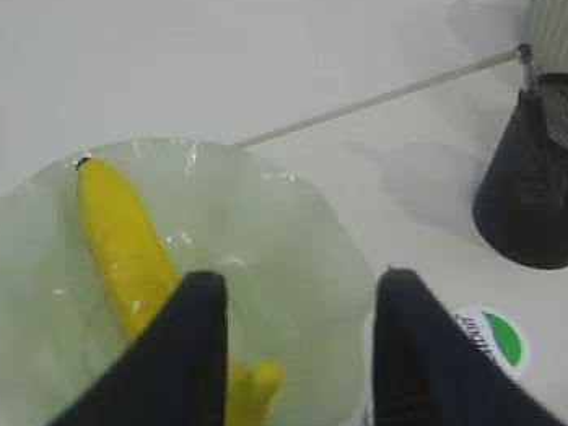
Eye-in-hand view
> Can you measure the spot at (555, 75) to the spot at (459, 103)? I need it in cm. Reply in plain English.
The distance is about 13.3 centimeters.
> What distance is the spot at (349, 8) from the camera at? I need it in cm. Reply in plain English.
Estimated at 71.8 centimeters.
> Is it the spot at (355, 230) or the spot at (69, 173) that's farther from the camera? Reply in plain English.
The spot at (355, 230).
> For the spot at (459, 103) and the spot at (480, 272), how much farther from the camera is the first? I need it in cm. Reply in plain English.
The spot at (459, 103) is 11.5 centimeters farther back.
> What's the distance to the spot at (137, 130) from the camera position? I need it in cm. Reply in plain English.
About 57.5 centimeters.
